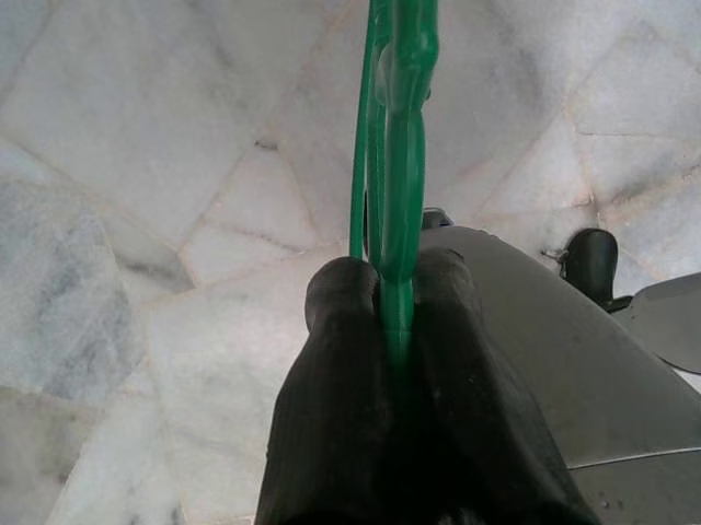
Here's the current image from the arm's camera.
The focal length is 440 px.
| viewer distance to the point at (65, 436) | 68.4 cm |
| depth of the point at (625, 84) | 56.9 cm |
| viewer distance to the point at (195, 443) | 68.0 cm |
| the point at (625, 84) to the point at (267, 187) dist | 49.0 cm |
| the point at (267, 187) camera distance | 60.6 cm |
